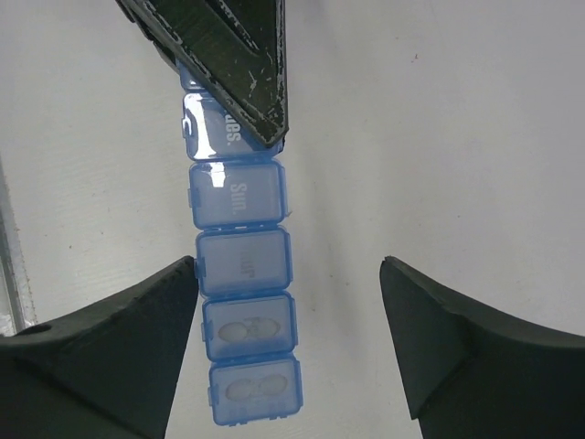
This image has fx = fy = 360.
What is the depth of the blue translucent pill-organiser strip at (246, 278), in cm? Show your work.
Real size ≈ 13.0 cm
Opposite edges: (231, 115), (259, 418)
Size in pixels = √((259 − 231)² + (418 − 115)²) = 304 px
Distance from the camera = focal length × real size ÷ size in pixels = 360 × 13.0 ÷ 304 = 15.4 cm
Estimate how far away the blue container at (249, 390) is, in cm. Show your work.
Real size ≈ 4.0 cm
Opposite edges: (209, 397), (301, 385)
Size in pixels = √((301 − 209)² + (397 − 385)²) = 93 px
Distance from the camera = focal length × real size ÷ size in pixels = 360 × 4.0 ÷ 93 = 15.5 cm
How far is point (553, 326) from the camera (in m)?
0.350
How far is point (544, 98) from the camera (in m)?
0.378
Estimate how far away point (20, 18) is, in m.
0.329
